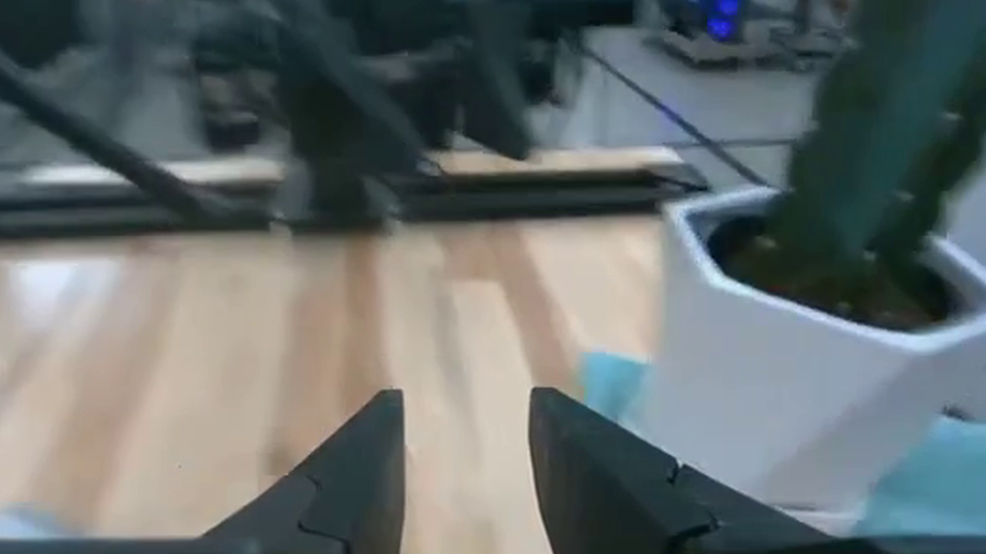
the teal cloth seen at (938, 496) lateral offset from the fingertips: right by 25.9cm
the white pot seen at (792, 397) lateral offset from the fingertips: right by 15.0cm
Image-frame vertical shift to point the gripper at the teal cloth seen at (938, 496): down
